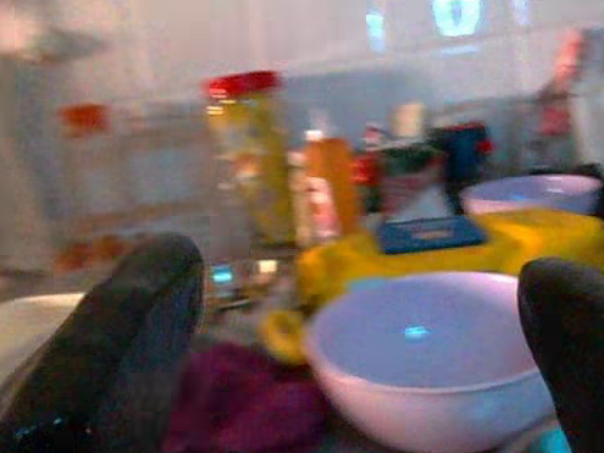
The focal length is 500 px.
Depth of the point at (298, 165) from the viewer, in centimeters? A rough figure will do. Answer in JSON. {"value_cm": 59}
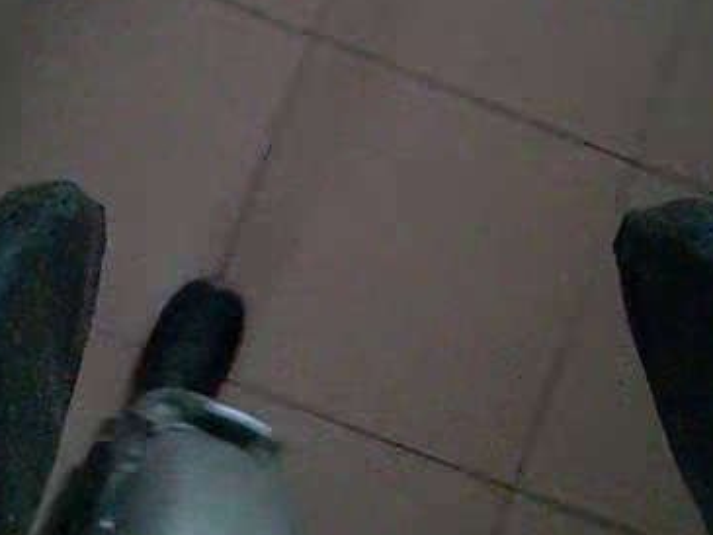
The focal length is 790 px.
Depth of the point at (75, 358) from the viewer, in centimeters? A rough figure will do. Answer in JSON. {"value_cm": 9}
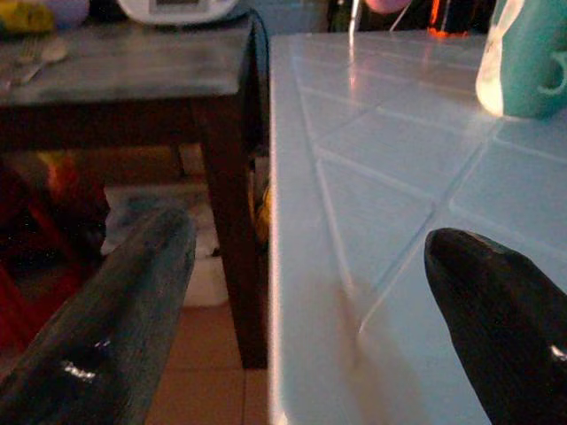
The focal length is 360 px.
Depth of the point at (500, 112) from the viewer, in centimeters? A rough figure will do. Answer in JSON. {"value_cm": 31}
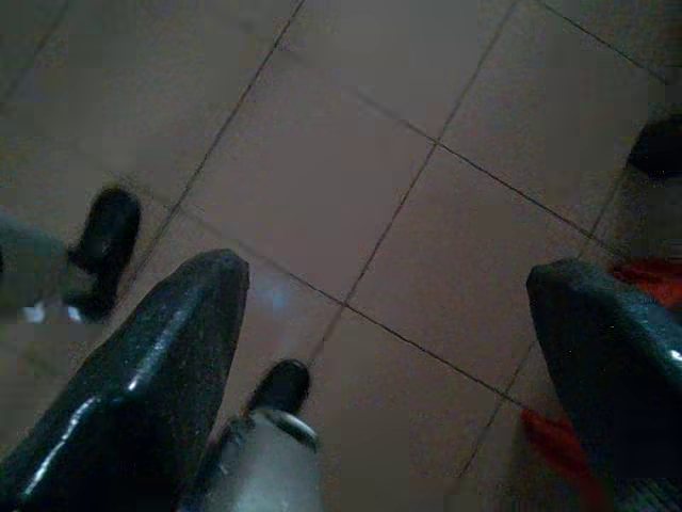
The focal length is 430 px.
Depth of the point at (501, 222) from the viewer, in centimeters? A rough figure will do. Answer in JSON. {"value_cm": 71}
